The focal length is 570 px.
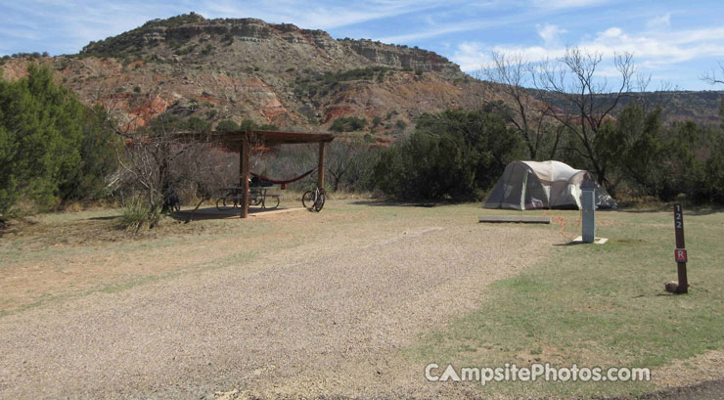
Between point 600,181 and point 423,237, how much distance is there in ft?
44.0

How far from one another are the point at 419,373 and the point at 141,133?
13.5 m

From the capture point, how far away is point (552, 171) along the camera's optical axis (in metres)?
19.5

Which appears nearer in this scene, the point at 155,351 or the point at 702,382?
the point at 702,382

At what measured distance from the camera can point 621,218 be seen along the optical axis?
15.6 metres

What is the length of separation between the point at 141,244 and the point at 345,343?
7.42m

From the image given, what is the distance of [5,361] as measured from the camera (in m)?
4.64

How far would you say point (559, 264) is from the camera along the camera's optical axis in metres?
8.64

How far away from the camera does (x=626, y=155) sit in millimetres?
20219

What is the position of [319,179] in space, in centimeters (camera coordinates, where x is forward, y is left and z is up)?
(1864, 139, 67)

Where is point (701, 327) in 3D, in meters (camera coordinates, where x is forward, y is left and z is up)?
(5.26, -3.12, -1.17)

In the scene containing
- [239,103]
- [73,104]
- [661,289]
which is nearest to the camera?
[661,289]

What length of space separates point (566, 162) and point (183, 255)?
18.8 metres

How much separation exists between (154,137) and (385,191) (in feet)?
39.5

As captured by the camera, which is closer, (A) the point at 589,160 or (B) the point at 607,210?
(B) the point at 607,210

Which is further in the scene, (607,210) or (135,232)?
(607,210)

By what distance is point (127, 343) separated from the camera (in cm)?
505

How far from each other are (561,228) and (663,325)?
26.7ft

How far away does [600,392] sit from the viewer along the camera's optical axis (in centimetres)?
396

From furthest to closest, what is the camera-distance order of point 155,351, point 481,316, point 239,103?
point 239,103
point 481,316
point 155,351

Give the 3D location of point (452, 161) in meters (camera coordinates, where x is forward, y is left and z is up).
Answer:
(22.34, -3.54, 1.49)

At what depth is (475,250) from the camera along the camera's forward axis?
992 centimetres

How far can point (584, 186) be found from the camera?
19.4m
